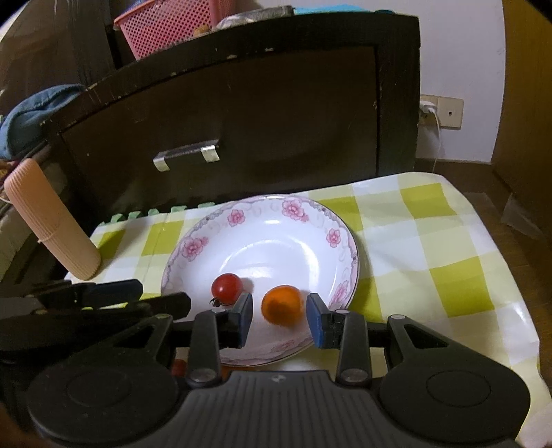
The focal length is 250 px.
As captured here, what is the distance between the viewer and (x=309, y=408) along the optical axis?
46mm

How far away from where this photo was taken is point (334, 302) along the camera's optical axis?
19.4cm

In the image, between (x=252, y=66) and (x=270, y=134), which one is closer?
(x=252, y=66)

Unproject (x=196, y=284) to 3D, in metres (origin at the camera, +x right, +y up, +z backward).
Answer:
(-0.082, -0.045, -0.249)

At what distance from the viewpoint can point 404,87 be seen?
0.208 metres

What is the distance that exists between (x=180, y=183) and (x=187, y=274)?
148 millimetres

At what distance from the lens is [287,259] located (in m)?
0.253

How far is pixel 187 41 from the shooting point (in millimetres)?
194

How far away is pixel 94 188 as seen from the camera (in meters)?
0.355

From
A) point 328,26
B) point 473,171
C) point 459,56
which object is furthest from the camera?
point 473,171

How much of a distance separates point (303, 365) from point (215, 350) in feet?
0.461

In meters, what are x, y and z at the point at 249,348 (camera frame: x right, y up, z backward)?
(-0.022, -0.086, -0.190)

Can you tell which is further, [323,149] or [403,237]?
[323,149]

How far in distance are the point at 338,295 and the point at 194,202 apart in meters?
0.253

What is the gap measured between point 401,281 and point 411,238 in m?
0.051

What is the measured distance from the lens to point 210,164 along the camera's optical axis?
1.016 feet

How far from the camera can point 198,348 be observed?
69mm

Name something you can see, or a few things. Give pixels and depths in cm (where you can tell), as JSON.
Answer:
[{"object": "ribbed beige cylinder", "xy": [51, 224]}, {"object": "clear handle", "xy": [187, 152]}, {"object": "red cherry tomato", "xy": [226, 284], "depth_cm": 21.9}, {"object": "pink basket", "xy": [172, 27]}, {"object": "orange fruit", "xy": [282, 304], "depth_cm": 19.1}]
